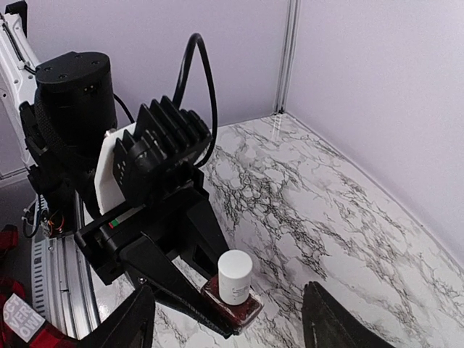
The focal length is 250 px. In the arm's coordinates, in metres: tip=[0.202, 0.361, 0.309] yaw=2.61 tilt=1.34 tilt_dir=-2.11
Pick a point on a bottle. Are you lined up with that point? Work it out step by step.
Bottle: at (228, 290)
Spot straight below the gripper: (224, 328)
Error right in the image ≈ 0.001 m
Error up in the image ≈ 0.010 m
Image right, in the arm's axes = (cos(yaw), sin(yaw)) = (cos(2.61), sin(2.61)) = (-0.862, 0.507)
Image up, in the arm's axes = (-sin(yaw), cos(yaw)) = (-0.507, -0.862)
Move = error right × image right + error up × image up = 0.001 × (-0.862, 0.507) + 0.010 × (-0.507, -0.862) = (-0.006, -0.008) m
Goal = tip + move = (0.202, 0.361) + (-0.006, -0.008) = (0.196, 0.353) m
Length of the move = √((-0.006)² + (-0.008)²) = 0.010 m
Lined up (within 0.02 m)? 0.010 < 0.02, so yes
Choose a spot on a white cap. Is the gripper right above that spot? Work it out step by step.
White cap: at (234, 264)
Spot straight below the gripper: (224, 328)
Error right in the image ≈ 0.003 m
Error up in the image ≈ 0.016 m
Image right, in the arm's axes = (cos(yaw), sin(yaw)) = (cos(2.61), sin(2.61)) = (-0.862, 0.507)
Image up, in the arm's axes = (-sin(yaw), cos(yaw)) = (-0.507, -0.862)
Move = error right × image right + error up × image up = 0.003 × (-0.862, 0.507) + 0.016 × (-0.507, -0.862) = (-0.011, -0.012) m
Goal = tip + move = (0.202, 0.361) + (-0.011, -0.012) = (0.191, 0.349) m
Length of the move = √((-0.011)² + (-0.012)²) = 0.016 m
Lined up (within 0.02 m)? 0.016 < 0.02, so yes
